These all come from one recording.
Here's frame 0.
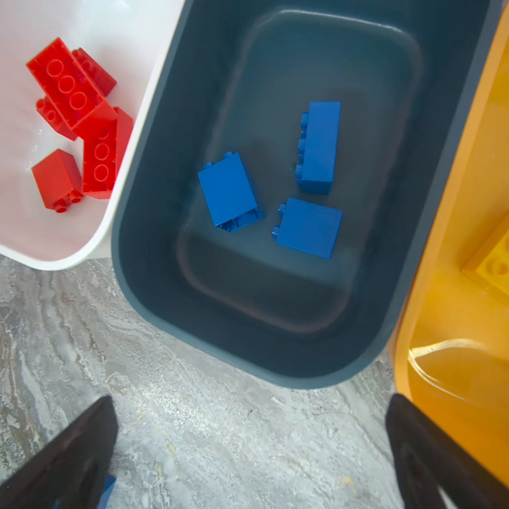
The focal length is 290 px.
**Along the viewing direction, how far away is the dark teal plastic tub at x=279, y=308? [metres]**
approx. 0.210 metres

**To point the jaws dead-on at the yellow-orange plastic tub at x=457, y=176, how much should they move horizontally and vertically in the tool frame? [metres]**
right: 0.099 metres, up: 0.055 metres

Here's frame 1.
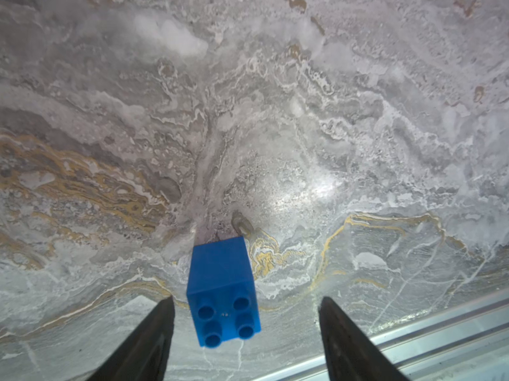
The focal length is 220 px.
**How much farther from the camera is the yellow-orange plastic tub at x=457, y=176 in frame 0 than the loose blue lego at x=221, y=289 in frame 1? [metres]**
0.036 metres

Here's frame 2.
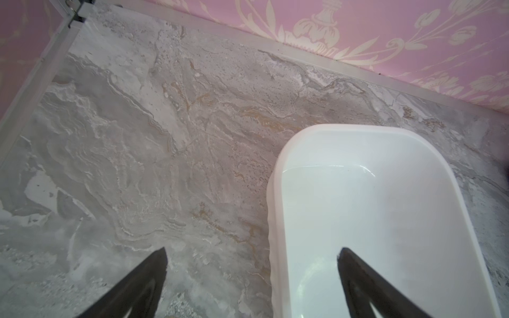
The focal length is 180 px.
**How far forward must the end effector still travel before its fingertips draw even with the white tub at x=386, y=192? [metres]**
approx. 0.102 metres

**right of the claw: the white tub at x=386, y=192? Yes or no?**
yes

